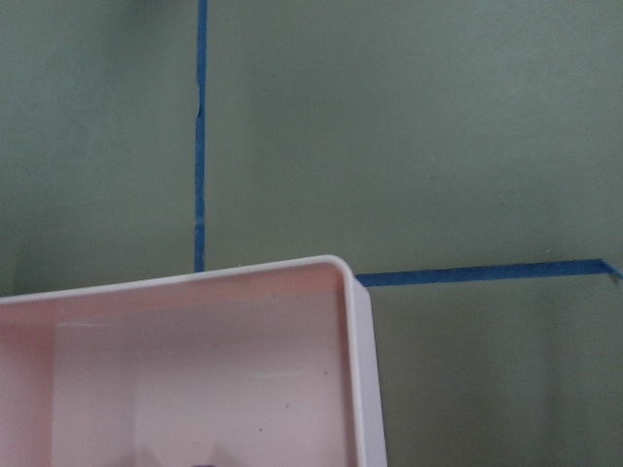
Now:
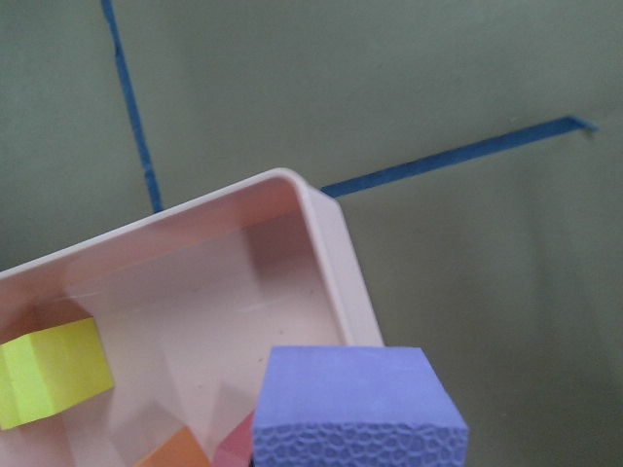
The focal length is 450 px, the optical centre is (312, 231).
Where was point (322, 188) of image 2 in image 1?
[357, 275]
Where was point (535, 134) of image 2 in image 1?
[566, 270]
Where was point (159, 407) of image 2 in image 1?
[150, 454]
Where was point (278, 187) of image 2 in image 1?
[326, 271]
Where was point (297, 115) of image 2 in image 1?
[347, 204]
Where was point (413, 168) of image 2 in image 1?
[446, 276]
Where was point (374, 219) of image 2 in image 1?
[400, 315]
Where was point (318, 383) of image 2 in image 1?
out of view
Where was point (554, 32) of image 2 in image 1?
[596, 182]
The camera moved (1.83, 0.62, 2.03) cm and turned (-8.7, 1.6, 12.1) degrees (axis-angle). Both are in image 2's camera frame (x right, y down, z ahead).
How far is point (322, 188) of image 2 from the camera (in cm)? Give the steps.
In image 1: (357, 275)
Lens distortion: small
Without the rotation = (357, 275) rotated by (8.7, -1.6, -12.1) degrees = (345, 198)
Disparity in x = 345 - 322 = 23 px
Pixels from centre = 345 - 312 = 33 px
Depth = (focal length * move right - pixels from centre * move ahead) / disparity = (450 * 1.83 - 33 * 2.03) / 23 = (823.5 - 66.99) / 23 = 756.51 / 23 = 32.9 cm
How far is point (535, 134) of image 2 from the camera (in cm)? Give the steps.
In image 1: (566, 270)
Lens distortion: small
Without the rotation = (566, 270) rotated by (8.7, -1.6, -12.1) degrees = (547, 150)
Disparity in y = 150 - 134 = 16 px
Pixels from centre = 150 - 231 = -81 px
Depth = (focal length * move down - pixels from centre * move ahead) / disparity = (450 * 0.62 - (-81) * 2.03) / 16 = (279 - (-164.43)) / 16 = 443.43 / 16 = 27.7 cm
